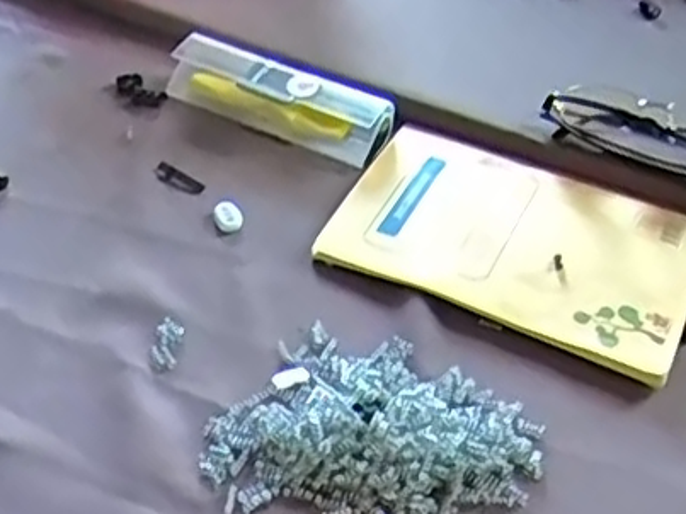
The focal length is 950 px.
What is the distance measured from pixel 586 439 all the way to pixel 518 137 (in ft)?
0.76

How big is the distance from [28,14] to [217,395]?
40.0cm

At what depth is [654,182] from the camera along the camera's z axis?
60.7cm

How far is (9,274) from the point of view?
54.1 cm

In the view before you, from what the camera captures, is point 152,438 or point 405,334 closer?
point 152,438

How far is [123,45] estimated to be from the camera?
70.3 centimetres

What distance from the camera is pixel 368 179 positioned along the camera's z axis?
0.60 meters

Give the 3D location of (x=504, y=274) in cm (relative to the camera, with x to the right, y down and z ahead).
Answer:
(9.1, 1.0, 53.4)

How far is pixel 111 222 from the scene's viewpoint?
0.57 m

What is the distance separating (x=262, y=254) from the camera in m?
0.56

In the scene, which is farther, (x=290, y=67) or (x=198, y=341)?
(x=290, y=67)

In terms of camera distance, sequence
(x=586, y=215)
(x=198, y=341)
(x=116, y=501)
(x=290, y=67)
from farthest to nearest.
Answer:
(x=290, y=67)
(x=586, y=215)
(x=198, y=341)
(x=116, y=501)

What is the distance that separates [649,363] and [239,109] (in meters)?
0.32

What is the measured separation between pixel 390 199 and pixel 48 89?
0.877ft

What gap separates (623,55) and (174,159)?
0.36 m

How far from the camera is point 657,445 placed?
18.78 inches

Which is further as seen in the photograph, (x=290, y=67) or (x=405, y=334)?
(x=290, y=67)

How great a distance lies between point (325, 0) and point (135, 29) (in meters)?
0.16

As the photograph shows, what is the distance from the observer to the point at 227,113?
65.6cm

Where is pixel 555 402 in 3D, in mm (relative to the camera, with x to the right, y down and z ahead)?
(110, 75, 487)

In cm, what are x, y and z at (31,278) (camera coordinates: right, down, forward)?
(-17.6, 1.2, 54.1)

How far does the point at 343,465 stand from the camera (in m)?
0.44

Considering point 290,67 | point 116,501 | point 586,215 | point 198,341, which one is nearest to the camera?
point 116,501
